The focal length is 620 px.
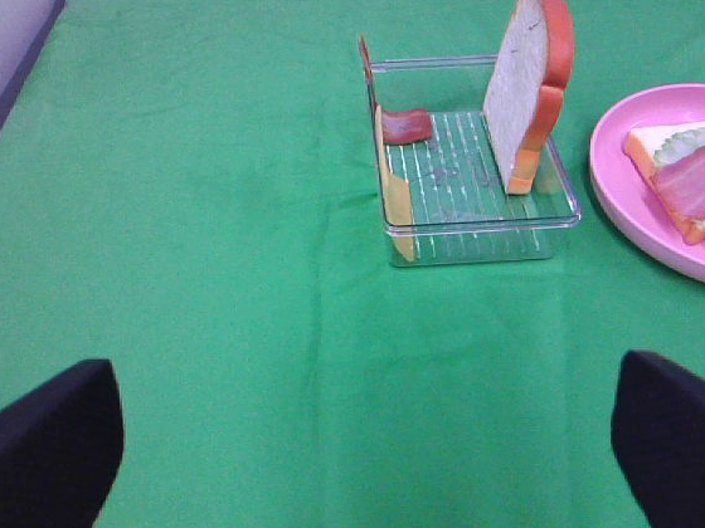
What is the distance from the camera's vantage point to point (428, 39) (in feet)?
2.041

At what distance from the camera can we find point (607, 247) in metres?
0.455

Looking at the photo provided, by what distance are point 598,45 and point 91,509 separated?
636mm

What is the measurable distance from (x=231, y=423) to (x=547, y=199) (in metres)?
0.275

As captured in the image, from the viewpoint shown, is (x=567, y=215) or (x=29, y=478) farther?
(x=567, y=215)

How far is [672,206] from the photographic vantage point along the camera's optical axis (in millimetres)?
441

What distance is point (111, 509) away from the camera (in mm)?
349

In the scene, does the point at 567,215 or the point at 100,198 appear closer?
the point at 567,215

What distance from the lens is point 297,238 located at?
46.4cm

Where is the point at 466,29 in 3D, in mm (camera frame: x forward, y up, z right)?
(633, 243, 118)

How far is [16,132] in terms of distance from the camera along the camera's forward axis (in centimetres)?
54.0

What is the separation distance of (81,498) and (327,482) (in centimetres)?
26.3

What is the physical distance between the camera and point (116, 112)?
1.823 ft

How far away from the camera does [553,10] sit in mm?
397

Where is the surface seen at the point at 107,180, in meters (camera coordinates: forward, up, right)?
(0.504, 0.067, -0.196)

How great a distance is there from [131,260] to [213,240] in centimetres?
5.9

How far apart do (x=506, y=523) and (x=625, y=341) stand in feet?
0.479

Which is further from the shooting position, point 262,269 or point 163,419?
point 262,269

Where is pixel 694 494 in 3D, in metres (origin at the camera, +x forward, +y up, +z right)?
(0.098, -0.036, 0.053)

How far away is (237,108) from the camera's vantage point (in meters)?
0.558

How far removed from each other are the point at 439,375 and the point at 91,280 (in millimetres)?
249

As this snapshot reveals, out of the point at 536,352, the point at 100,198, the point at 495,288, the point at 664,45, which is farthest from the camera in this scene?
the point at 664,45

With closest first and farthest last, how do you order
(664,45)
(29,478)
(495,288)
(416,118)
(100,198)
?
(29,478)
(495,288)
(100,198)
(416,118)
(664,45)
